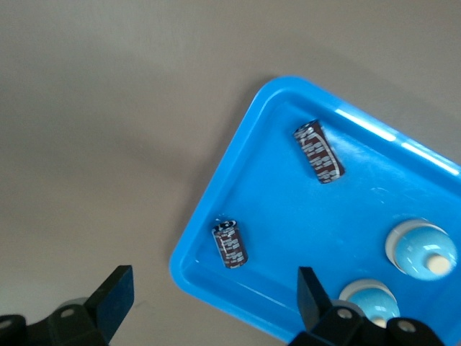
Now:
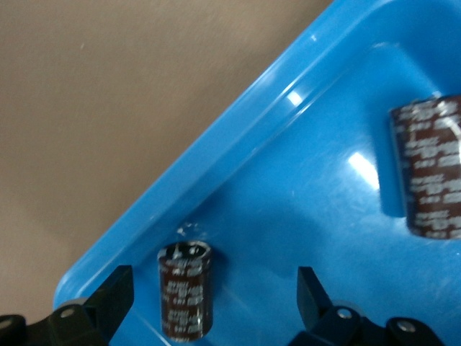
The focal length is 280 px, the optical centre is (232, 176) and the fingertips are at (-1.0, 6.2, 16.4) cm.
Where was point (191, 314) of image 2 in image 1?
[236, 253]
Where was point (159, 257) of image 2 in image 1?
[213, 232]
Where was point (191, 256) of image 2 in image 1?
[228, 227]
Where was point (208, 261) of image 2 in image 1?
[236, 227]
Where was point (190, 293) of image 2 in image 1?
[233, 243]
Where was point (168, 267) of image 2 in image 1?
[219, 235]
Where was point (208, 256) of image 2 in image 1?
[235, 225]
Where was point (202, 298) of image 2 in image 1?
[238, 244]
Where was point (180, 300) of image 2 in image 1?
[229, 247]
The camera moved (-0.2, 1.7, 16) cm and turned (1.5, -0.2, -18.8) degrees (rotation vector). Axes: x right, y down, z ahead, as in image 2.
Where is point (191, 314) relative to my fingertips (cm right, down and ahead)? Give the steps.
Match in image 1: (236, 253)
Lens distortion: small
Without the rotation = (236, 253) rotated by (-1.5, 0.2, 18.8) degrees = (211, 258)
Disparity in y = 258 - 314 = -56 px
Pixels from centre = 258 - 176 = 82 px
Depth = (focal length × move down - pixels from centre × move ahead) / disparity = (280 × 1.7 - 82 × 16) / (-56) = (476 - 1312) / (-56) = -836 / (-56) = 14.9 cm
Right of the camera = (x - centre x) × depth / focal length = (191 - 232) × 14.9 / 280 = -2.2 cm
Down from the camera = (y - centre y) × depth / focal length = (314 - 176) × 14.9 / 280 = 7.3 cm
Offset = (right, down, depth) - fingertips = (-2.2, 7.3, 14.9) - (-1.0, 6.2, 16.4) = (-1.2, 1.1, -1.5) cm
Between the fingers? maybe
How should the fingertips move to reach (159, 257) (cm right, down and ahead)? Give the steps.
Match in image 1: (213, 232)
Lens distortion: small
Without the rotation = (213, 232) rotated by (-1.5, 0.2, 18.8) degrees = (196, 230)
Disparity in x = 196 - 159 = 37 px
Pixels from centre = 196 - 232 = -36 px
Depth = (focal length × move right - pixels from centre × move ahead) / disparity = (280 × (-0.2) - (-36) × 16) / 37 = (-56 - (-576)) / 37 = 520 / 37 = 14.1 cm
Right of the camera = (x - centre x) × depth / focal length = (159 - 232) × 14.1 / 280 = -3.7 cm
Down from the camera = (y - centre y) × depth / focal length = (257 - 176) × 14.1 / 280 = 4.1 cm
Offset = (right, down, depth) - fingertips = (-3.7, 4.1, 14.1) - (-1.0, 6.2, 16.4) = (-2.7, -2.1, -2.3) cm
Between the fingers? no
